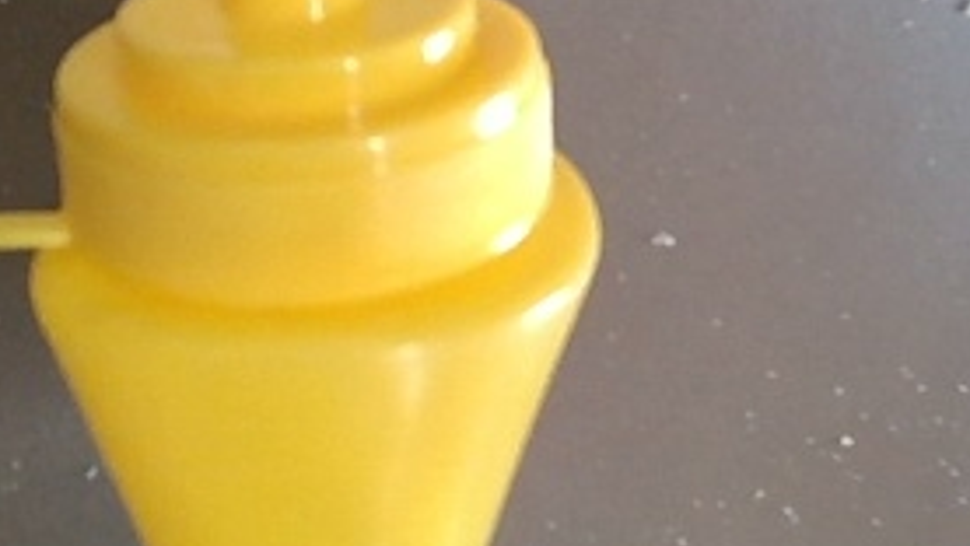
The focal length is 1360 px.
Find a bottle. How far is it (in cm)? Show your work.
Location: (313, 288)
Endpoints: (67, 233), (549, 381)
Apparent span = √((549 - 67)² + (381 - 233)²) = 504 px
Actual span ≈ 3.9 cm
Distance = focal length · actual span / apparent span = 1360 · 3.9 / 504 = 10.5 cm
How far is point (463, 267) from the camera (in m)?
0.103
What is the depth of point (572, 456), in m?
0.274
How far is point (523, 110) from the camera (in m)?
0.104
